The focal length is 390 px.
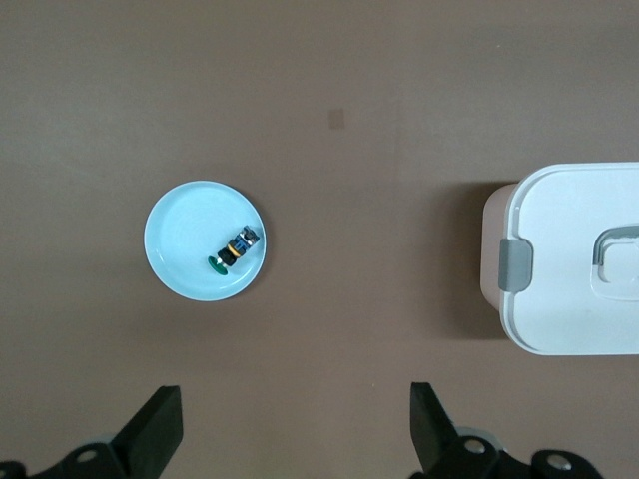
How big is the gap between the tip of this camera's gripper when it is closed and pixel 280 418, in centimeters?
54.8

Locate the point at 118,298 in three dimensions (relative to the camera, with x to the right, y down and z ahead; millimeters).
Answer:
(-331, 89, 623)

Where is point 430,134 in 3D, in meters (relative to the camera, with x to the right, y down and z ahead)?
(0.166, -0.168, 0.591)

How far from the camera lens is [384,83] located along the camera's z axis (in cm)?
58.0

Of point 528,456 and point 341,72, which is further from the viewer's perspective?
point 528,456

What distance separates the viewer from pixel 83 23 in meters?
0.56

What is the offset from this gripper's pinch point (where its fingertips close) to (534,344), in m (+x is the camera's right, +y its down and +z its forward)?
(0.272, 0.062, 0.309)

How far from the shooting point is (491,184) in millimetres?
603

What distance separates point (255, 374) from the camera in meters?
0.64

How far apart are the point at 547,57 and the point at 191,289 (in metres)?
0.65

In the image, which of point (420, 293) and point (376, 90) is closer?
point (376, 90)

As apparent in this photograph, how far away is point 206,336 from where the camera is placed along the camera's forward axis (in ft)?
2.08

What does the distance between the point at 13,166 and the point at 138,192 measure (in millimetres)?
194

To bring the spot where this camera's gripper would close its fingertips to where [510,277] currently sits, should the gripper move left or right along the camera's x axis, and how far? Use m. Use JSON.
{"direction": "right", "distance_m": 0.236}

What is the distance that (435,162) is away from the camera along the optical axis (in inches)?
23.52

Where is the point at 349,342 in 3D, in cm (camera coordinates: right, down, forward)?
(4.5, 16.3, 63.7)

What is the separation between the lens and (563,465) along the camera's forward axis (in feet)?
0.30

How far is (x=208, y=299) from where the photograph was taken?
0.60 metres

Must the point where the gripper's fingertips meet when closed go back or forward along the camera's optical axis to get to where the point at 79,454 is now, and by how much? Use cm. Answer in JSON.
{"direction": "back", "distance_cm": 6.2}

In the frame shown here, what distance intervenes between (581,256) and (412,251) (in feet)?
0.75

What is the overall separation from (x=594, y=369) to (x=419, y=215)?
15.91 inches

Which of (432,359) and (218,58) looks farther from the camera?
(432,359)

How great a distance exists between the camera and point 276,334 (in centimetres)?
63.4

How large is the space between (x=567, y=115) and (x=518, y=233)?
0.27 m

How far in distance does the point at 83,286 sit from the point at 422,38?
0.66 m
